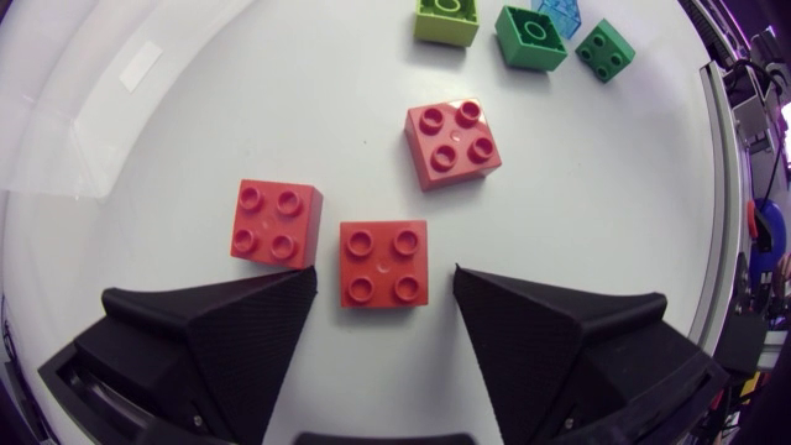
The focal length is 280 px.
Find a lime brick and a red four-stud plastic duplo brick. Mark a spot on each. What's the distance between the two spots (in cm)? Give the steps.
Lime brick: pixel (446, 17), depth: about 11.1 cm
Red four-stud plastic duplo brick: pixel (383, 245), depth: about 10.0 cm
Gap in the image plane: about 10.8 cm
Depth gap = 11.1 - 10.0 = 1.1 cm
Total distance = sqrt(gap in the image plane^2 + depth gap^2) = sqrt(10.8^2 + 1.1^2) = 10.9 cm
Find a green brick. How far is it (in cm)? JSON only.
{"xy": [532, 45], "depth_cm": 11.1}
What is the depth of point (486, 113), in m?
0.128
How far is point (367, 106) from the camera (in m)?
0.127
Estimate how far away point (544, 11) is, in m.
0.130
